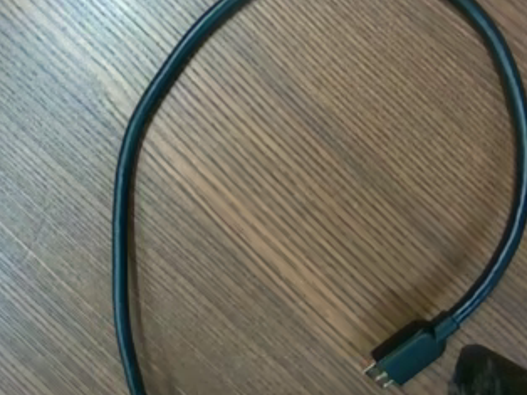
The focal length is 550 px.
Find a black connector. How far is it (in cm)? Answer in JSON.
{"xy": [412, 348], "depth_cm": 18.5}
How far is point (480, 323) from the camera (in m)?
0.19
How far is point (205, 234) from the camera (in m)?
0.20
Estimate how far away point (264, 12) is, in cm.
19.6
